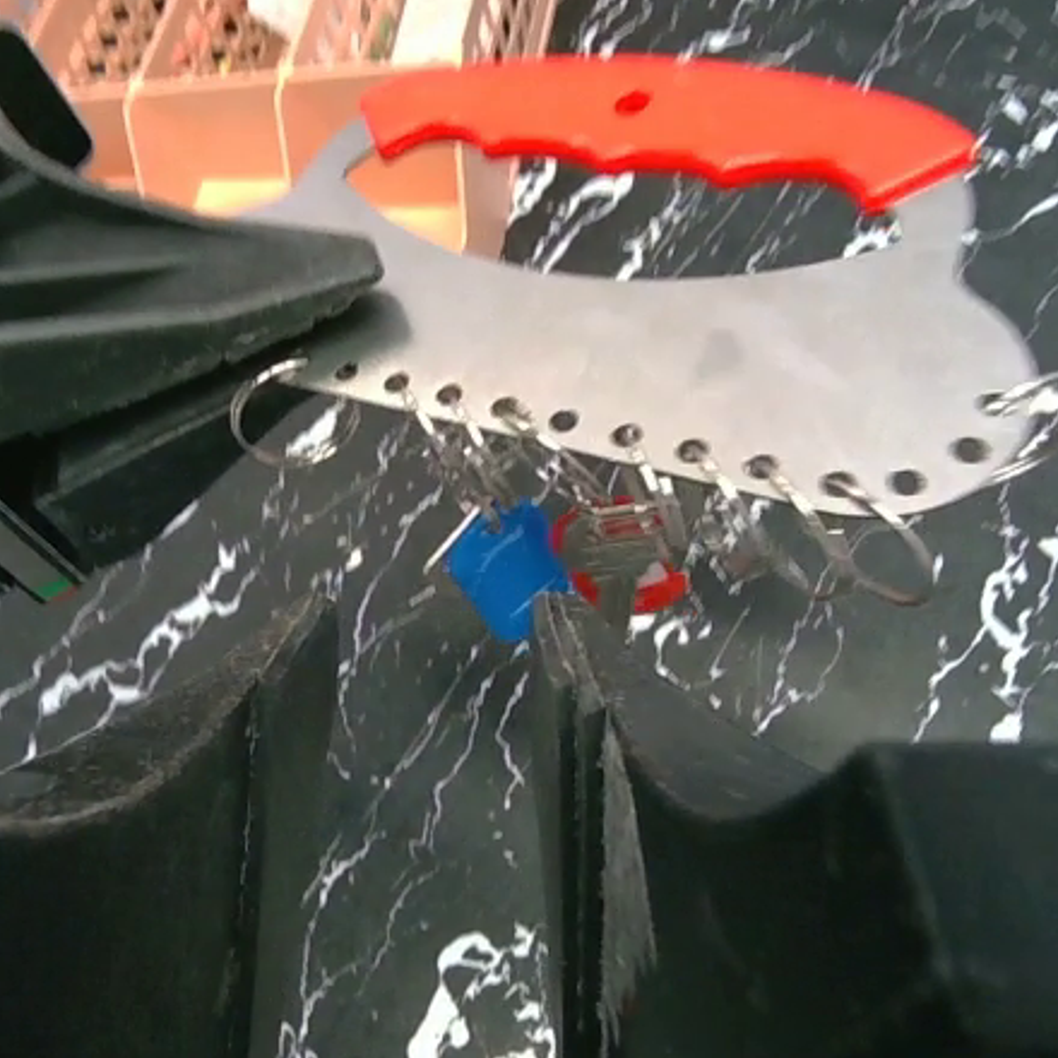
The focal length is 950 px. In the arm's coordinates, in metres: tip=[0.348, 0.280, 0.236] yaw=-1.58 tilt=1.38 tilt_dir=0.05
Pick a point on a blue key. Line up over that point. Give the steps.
Blue key: pixel (506, 566)
Spot straight below the gripper: (629, 829)
Gap right in the picture ≈ 0.007 m, after correcting for the viewing angle (in raw pixels, the point is left of the landing spot)
Gap up in the picture ≈ 0.016 m
Picture right, in the arm's axes = (cos(yaw), sin(yaw)) = (cos(-1.58), sin(-1.58)) = (-0.009, -1.000)
Picture up, in the arm's axes = (-sin(yaw), cos(yaw)) = (1.000, -0.009)
Move = gap right · picture right + gap up · picture up = 0.007 · (-0.009, -1.000) + 0.016 · (1.000, -0.009) = (0.016, -0.007) m
Goal = tip + move = (0.348, 0.280) + (0.016, -0.007) = (0.364, 0.273) m
Distance to move = √(0.016² + (-0.007)²) = 0.017 m
Already lined up (within 0.02 m)? 0.017 < 0.02, so yes
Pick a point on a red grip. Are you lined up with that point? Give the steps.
Red grip: pixel (734, 123)
Spot straight below the gripper: (629, 829)
Gap right in the picture ≈ 0.058 m
Gap up in the picture ≈ 0.080 m
Picture right, in the arm's axes = (cos(yaw), sin(yaw)) = (cos(-1.58), sin(-1.58)) = (-0.009, -1.000)
Picture up, in the arm's axes = (-sin(yaw), cos(yaw)) = (1.000, -0.009)
Move = gap right · picture right + gap up · picture up = 0.058 · (-0.009, -1.000) + 0.080 · (1.000, -0.009) = (0.079, -0.059) m
Goal = tip + move = (0.348, 0.280) + (0.079, -0.059) = (0.427, 0.221) m
Distance to move = √(0.079² + (-0.059)²) = 0.099 m
Lined up (within 0.02 m)? 0.099 ≥ 0.02, so no
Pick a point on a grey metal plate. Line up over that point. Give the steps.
Grey metal plate: pixel (852, 364)
Spot straight below the gripper: (629, 829)
Gap right in the picture ≈ 0.068 m
Gap up in the picture ≈ 0.025 m
Picture right, in the arm's axes = (cos(yaw), sin(yaw)) = (cos(-1.58), sin(-1.58)) = (-0.009, -1.000)
Picture up, in the arm's axes = (-sin(yaw), cos(yaw)) = (1.000, -0.009)
Move = gap right · picture right + gap up · picture up = 0.068 · (-0.009, -1.000) + 0.025 · (1.000, -0.009) = (0.024, -0.068) m
Goal = tip + move = (0.348, 0.280) + (0.024, -0.068) = (0.372, 0.212) m
Distance to move = √(0.024² + (-0.068)²) = 0.072 m
Already lined up (within 0.02 m)? 0.072 ≥ 0.02, so no
